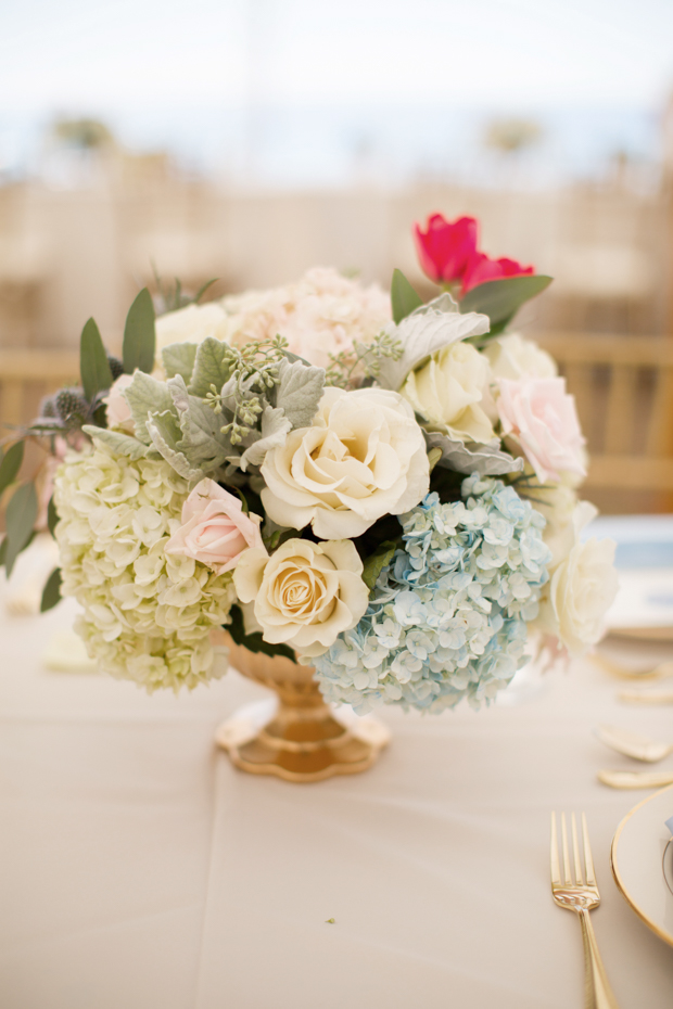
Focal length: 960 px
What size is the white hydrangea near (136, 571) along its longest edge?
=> 14.2 cm
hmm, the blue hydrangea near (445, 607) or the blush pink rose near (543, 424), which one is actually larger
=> the blue hydrangea
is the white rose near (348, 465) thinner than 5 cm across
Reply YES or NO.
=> NO
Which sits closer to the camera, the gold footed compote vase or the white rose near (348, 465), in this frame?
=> the white rose
